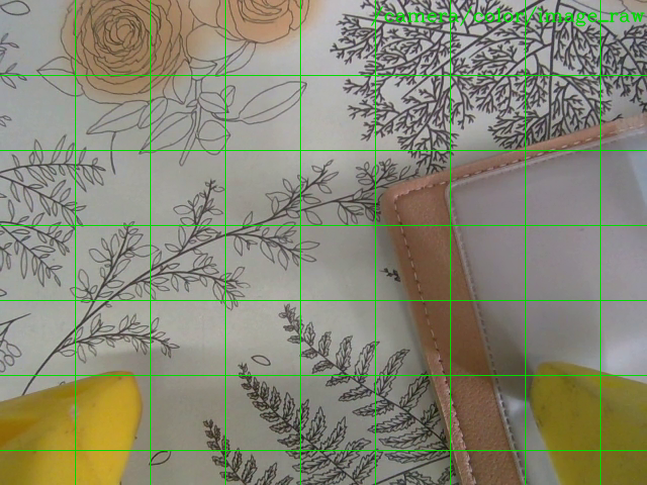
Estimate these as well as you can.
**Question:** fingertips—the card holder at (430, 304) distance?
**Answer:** 31 millimetres.

